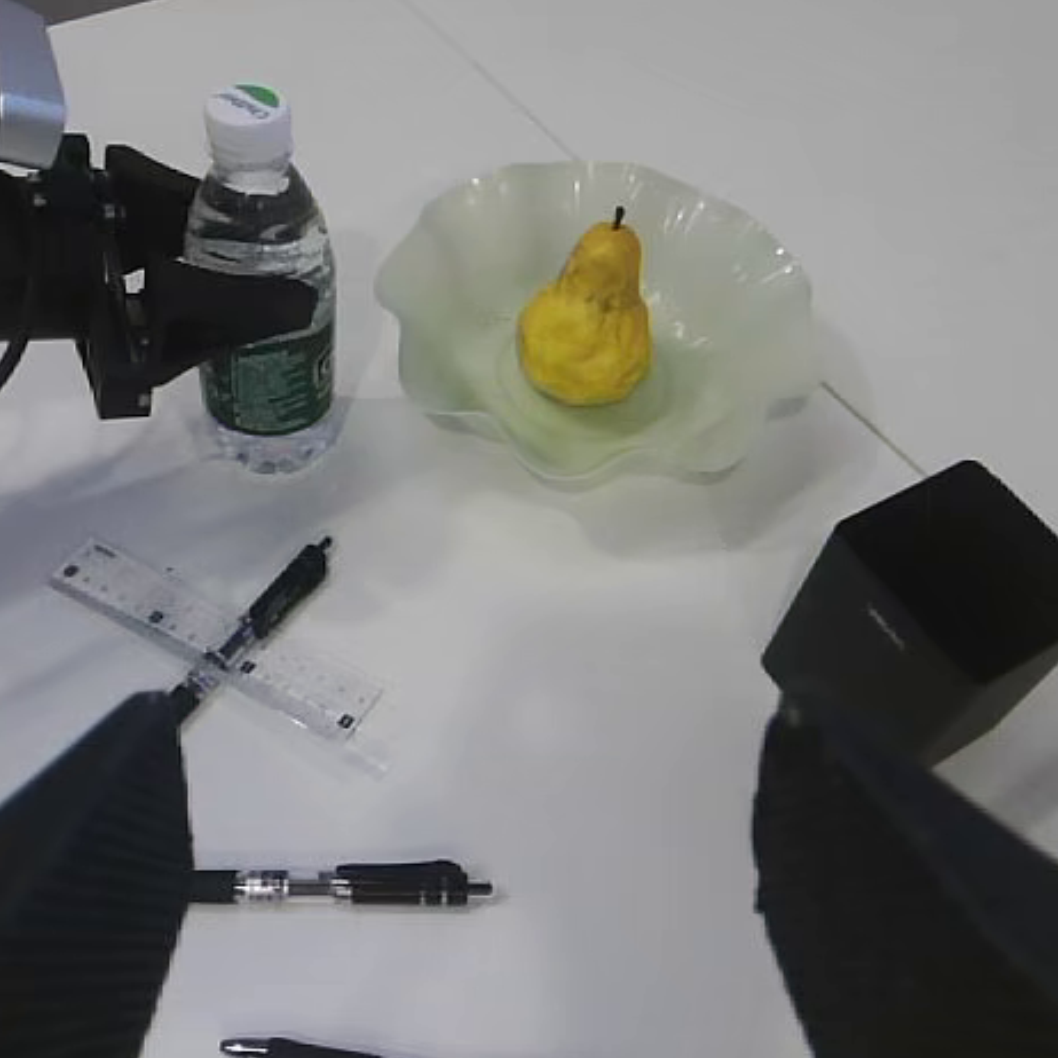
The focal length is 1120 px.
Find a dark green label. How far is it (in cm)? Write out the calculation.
Position in the image: (269, 388)
Opposite edges: (207, 407), (332, 370)
Apparent span = √((332 - 207)² + (407 - 370)²) = 130 px
Actual span ≈ 5.8 cm
Distance from the camera = focal length · actual span / apparent span = 1120 · 5.8 / 130 = 50.0 cm
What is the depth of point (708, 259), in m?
0.606
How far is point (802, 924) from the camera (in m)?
0.107
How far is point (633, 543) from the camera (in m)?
0.528
